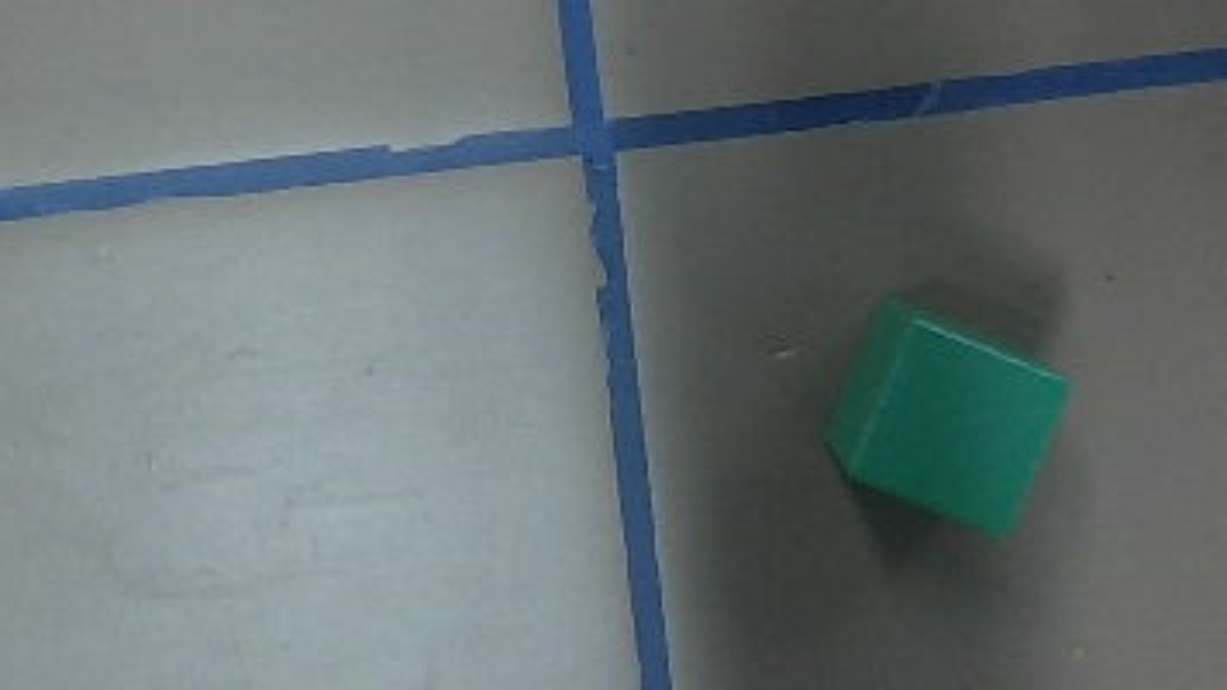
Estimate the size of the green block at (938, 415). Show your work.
True size ≈ 5.9 cm
Edges: (849, 380), (1041, 457)
Size in the image = √((1041 - 849)² + (457 - 380)²) = 207 px
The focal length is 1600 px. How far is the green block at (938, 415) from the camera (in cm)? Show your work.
Depth = focal length × true size / size in the image = 1600 × 5.9 / 207 = 45.6 cm
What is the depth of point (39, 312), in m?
0.510
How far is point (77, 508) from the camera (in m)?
0.516
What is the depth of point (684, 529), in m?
0.512
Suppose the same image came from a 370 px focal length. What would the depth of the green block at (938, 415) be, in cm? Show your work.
Depth = focal length × true size / size in the image = 370 × 5.9 / 207 = 10.5 cm
